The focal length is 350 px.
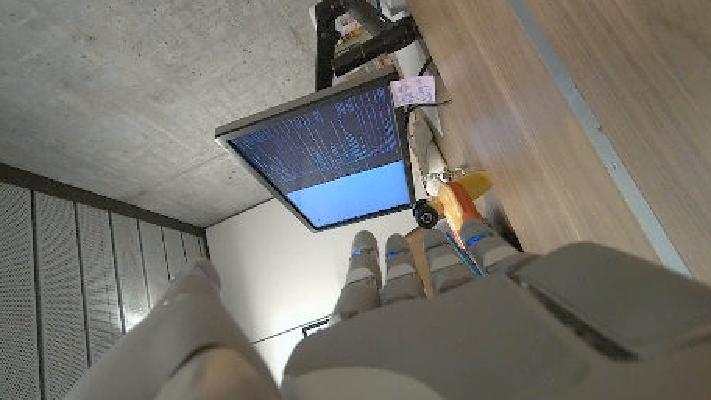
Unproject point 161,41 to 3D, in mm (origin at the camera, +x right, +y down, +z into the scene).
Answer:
(-653, -489, 1109)

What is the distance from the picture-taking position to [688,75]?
186mm

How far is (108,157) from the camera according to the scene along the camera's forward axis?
1.49 metres

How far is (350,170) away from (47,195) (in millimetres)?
1497

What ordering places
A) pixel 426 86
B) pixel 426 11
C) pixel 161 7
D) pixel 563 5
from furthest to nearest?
pixel 161 7
pixel 426 86
pixel 426 11
pixel 563 5

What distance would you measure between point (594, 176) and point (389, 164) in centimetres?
59.4

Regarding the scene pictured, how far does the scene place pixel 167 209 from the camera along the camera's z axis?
6.886 feet

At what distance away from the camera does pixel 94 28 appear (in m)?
0.98

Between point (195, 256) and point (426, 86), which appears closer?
point (426, 86)

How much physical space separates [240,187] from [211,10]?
123.7 cm

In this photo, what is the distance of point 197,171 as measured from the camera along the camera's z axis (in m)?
1.85

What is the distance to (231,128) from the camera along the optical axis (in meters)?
0.67

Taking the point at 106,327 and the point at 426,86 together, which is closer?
the point at 426,86

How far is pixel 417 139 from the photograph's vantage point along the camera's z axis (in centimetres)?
108.0

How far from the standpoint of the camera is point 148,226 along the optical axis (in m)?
1.97

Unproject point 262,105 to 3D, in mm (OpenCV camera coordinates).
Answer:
(-436, -403, 1576)

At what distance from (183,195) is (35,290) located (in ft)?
2.89

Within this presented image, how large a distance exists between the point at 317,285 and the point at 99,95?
157.5cm

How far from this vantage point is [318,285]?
7.533 feet

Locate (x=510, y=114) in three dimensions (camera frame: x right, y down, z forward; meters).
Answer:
(0.161, -0.083, 0.390)

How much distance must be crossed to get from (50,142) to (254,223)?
135.3cm

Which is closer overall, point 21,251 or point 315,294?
point 21,251

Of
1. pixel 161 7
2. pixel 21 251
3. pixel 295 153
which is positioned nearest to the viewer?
pixel 295 153
